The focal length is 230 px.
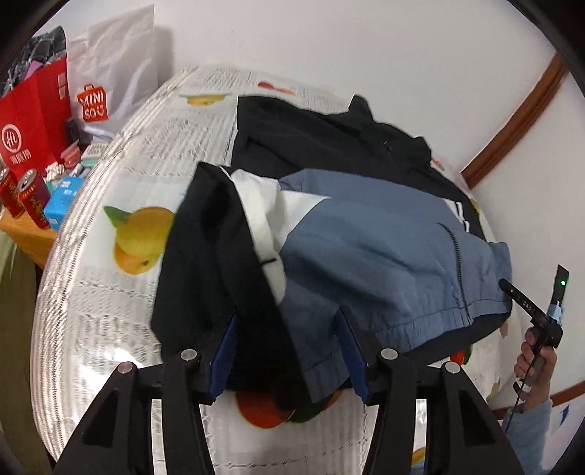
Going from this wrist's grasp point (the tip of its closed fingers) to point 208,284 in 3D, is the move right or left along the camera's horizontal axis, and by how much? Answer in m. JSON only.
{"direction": "left", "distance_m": 0.044}

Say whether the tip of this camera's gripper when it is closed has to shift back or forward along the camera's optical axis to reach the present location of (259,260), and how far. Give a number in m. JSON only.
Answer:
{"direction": "back", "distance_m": 0.029}

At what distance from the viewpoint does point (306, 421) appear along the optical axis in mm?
122

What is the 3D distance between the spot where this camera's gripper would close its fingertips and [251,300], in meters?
0.035

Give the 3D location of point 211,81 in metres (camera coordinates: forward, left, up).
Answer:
(0.308, 0.143, 0.310)

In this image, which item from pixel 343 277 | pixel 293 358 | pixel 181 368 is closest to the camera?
pixel 181 368

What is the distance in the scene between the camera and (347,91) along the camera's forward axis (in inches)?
17.57

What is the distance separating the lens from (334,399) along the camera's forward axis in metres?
0.135

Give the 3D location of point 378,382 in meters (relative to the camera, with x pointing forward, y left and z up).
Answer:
(0.063, -0.031, -0.045)

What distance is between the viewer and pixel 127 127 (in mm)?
203

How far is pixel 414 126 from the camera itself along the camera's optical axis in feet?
1.643

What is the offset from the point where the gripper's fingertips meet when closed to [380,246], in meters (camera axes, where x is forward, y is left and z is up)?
(0.026, -0.067, 0.037)

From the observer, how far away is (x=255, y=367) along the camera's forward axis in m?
0.107

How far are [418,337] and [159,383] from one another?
0.576 ft

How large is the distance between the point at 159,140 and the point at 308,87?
389 mm

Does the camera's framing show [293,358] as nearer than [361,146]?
Yes

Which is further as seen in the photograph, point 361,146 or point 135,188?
point 361,146

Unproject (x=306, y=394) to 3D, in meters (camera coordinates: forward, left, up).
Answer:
(0.101, -0.009, -0.077)

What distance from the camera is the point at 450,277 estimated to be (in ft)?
0.597

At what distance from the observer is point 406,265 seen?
6.34 inches

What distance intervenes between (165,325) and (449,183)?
0.609 m

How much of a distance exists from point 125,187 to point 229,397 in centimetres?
19.8

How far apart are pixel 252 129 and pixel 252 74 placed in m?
0.283

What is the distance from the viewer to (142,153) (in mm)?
190

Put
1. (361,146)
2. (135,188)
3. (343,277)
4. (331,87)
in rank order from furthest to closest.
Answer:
(331,87), (361,146), (135,188), (343,277)

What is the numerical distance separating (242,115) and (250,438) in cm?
31.0

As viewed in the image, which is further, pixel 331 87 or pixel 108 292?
pixel 331 87
